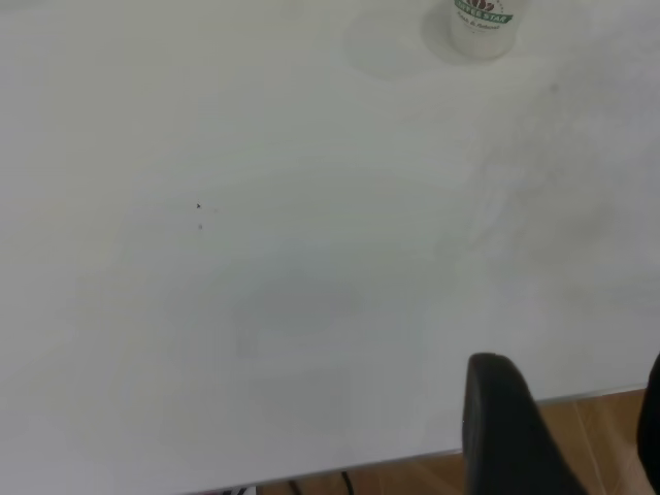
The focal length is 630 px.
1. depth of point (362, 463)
0.454 meters from the camera.
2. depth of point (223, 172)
0.568 meters from the camera.
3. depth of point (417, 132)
0.582 meters from the camera.
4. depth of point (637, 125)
0.577 meters from the camera.
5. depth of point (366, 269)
0.521 meters from the camera.
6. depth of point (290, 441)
0.462 meters from the camera.
